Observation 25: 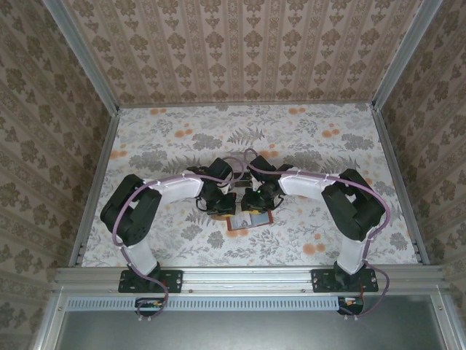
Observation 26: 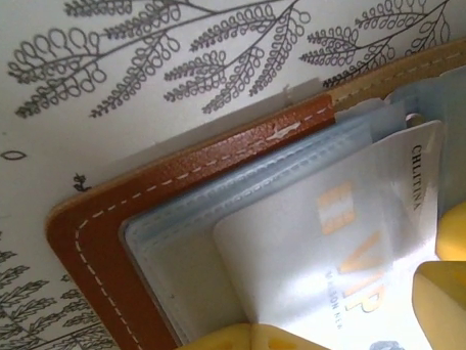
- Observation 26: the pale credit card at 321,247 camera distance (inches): 4
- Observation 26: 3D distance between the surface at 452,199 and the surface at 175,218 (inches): 3
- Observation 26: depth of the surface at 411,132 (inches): 3
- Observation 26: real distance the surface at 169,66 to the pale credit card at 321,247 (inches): 2
